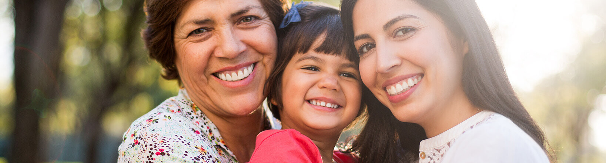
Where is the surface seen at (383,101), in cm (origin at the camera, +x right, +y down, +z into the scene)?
(49, 12, 271)

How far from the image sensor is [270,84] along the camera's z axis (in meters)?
3.22

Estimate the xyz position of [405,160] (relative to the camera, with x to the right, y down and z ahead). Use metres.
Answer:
(0.73, 0.56, 3.16)

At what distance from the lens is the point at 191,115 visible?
3.19 meters

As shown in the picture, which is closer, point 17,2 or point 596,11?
point 17,2

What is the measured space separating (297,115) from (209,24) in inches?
33.7

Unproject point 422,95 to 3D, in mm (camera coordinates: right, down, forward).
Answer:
(651, 78, 2429)

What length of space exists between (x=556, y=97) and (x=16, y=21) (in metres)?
23.3

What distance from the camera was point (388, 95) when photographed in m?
2.59

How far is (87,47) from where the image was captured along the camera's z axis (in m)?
15.0

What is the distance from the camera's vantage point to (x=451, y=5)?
245 cm

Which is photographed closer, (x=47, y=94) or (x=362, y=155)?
(x=362, y=155)

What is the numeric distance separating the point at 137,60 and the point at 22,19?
7.03m

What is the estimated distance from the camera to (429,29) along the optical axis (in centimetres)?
240

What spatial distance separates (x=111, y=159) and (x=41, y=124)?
13.0 metres

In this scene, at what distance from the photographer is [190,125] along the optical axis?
9.82 ft

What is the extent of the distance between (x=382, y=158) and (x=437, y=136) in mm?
727

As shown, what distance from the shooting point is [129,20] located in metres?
14.2

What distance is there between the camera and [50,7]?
312 inches

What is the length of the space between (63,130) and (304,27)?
2748cm

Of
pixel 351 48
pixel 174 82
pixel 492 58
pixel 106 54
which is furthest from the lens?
pixel 174 82

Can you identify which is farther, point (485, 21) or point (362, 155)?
point (362, 155)

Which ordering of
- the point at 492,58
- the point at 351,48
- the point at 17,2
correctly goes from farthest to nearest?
the point at 17,2
the point at 351,48
the point at 492,58
